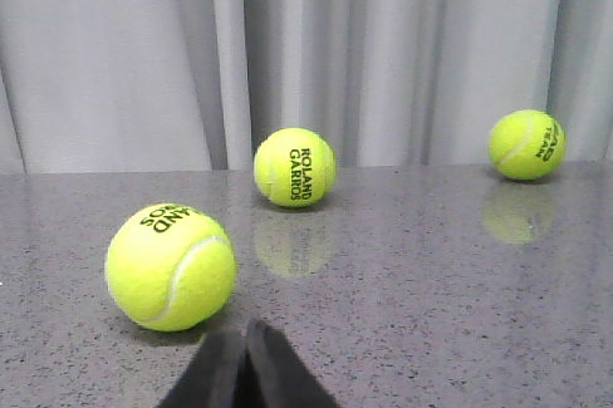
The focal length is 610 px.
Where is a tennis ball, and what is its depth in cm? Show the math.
Position in the image: (170, 261)
Opposite edges: (125, 221), (215, 311)
Size in pixels = √((215 - 125)² + (311 - 221)²) = 127 px
Physical size ≈ 6.6 cm
Depth = focal length · physical size / size in pixels = 610 · 6.6 / 127 = 31.7 cm
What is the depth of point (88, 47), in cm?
61.7
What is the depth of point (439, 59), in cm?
65.2
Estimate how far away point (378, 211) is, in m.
0.52
